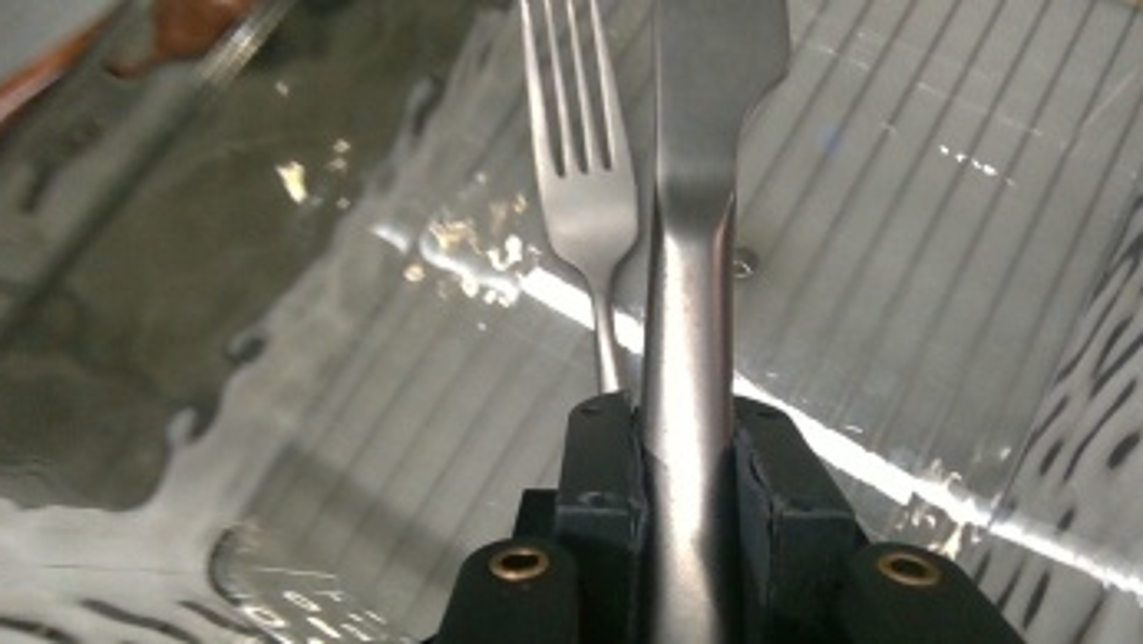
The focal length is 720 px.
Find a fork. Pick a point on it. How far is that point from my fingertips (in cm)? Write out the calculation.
Where the fingertips would meet: pixel (657, 437), depth ≈ 11.2 cm
Fork: pixel (583, 173), depth ≈ 17.6 cm
Ahead = object depth - fingertip depth = 17.6 - 11.2 = 6.4 cm
Right of the fingertips ≈ -1.3 cm
Down from the fingertips ≈ -6.1 cm
Straight-line distance = sqrt(ahead^2 + right^2 + down^2) = sqrt(6.4^2 + (-1.3)^2 + (-6.1)^2) = 8.9 cm
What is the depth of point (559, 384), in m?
0.170
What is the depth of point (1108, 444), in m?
0.123
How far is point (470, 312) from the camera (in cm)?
17.6
